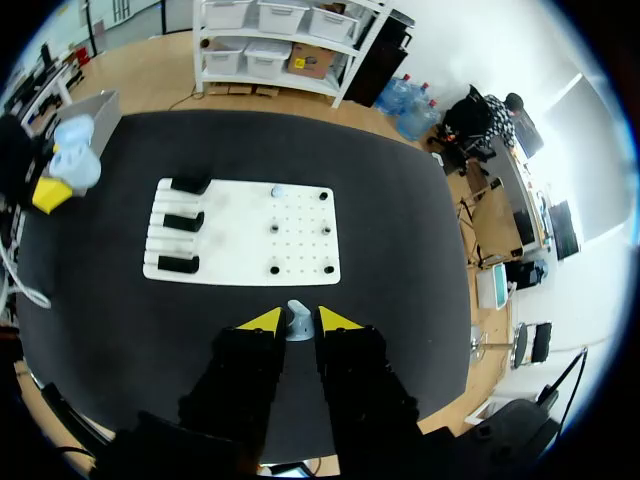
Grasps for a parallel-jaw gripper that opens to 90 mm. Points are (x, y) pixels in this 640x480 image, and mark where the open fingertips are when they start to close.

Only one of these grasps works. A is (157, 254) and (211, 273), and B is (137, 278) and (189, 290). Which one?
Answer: A

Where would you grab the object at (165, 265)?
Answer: [[181, 281], [184, 251]]

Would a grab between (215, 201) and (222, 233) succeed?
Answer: No

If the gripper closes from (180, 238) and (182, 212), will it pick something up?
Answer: Yes

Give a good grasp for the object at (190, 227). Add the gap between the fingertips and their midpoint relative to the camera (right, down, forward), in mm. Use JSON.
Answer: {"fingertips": [[184, 239], [188, 213]], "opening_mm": 40, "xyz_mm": [-172, -11, 267]}

